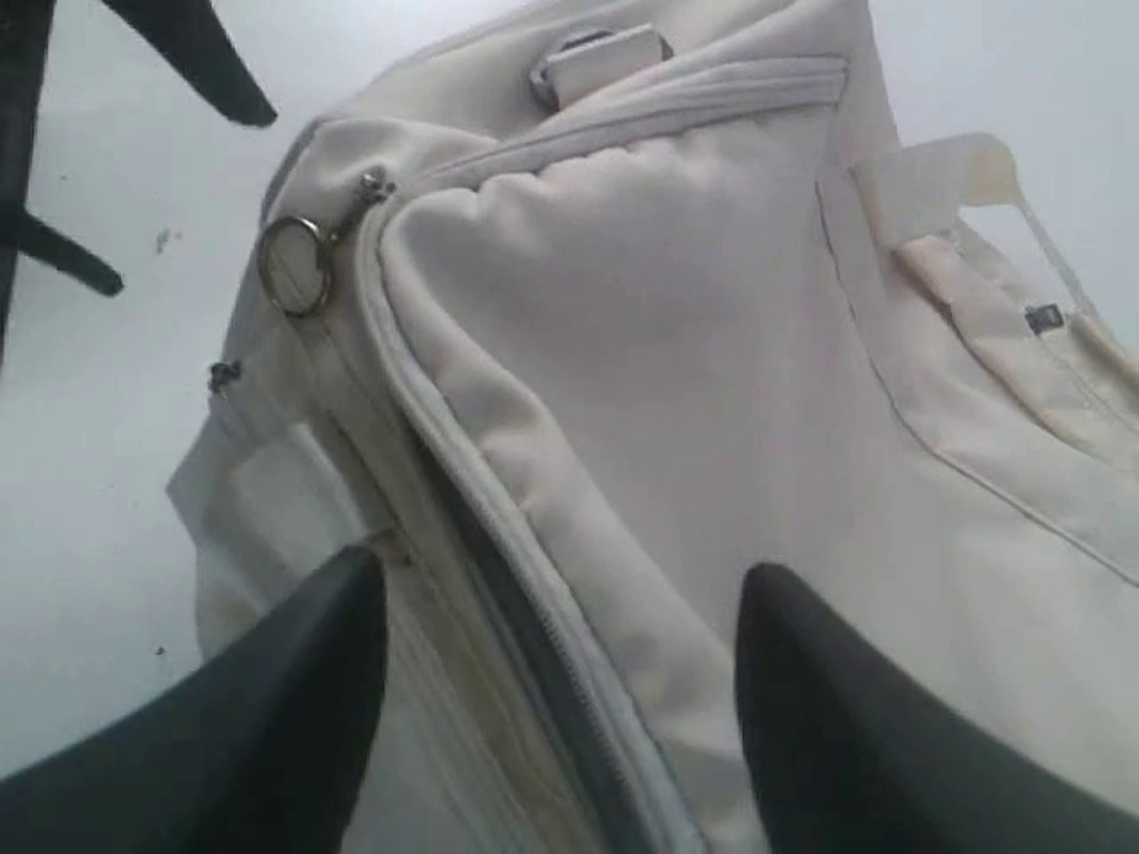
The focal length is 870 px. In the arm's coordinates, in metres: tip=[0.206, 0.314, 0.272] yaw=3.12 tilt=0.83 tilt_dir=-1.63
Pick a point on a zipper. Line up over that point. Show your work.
Zipper: pixel (533, 659)
Going straight down, the gripper lands at: (539, 701)
Offset right in the picture ≈ -0.002 m
Offset up in the picture ≈ 0.009 m
Picture right, in the arm's axes = (cos(yaw), sin(yaw)) = (cos(3.12), sin(3.12)) = (-1.000, 0.022)
Picture up, in the arm's axes = (-sin(yaw), cos(yaw)) = (-0.022, -1.000)
Move = offset right × picture right + offset up × picture up = -0.002 × (-1.000, 0.022) + 0.009 × (-0.022, -1.000) = (0.002, -0.009) m
New position = tip + move = (0.206, 0.314) + (0.002, -0.009) = (0.208, 0.305) m
Distance to move = √(0.002² + (-0.009)²) = 0.009 m
Lined up before the move (within 0.02 m)? 0.009 < 0.02, so yes
